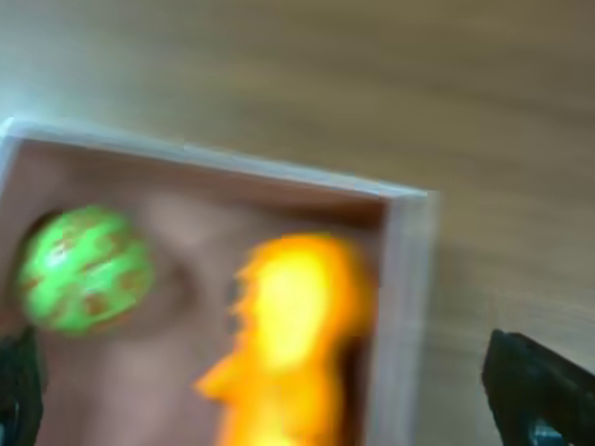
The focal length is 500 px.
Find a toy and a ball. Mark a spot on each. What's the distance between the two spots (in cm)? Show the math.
Toy: at (295, 317), depth ≈ 22.9 cm
Ball: at (85, 268), depth ≈ 24.0 cm
Difference in the image plane ≈ 10.4 cm
Depth difference = 24.0 − 22.9 = 1.1 cm
Total distance = √(difference in the image plane² + depth difference²) = √(10.4² + 1.1²) = 10.5 cm
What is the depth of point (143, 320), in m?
0.288
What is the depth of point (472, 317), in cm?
28.5
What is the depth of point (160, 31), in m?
0.347
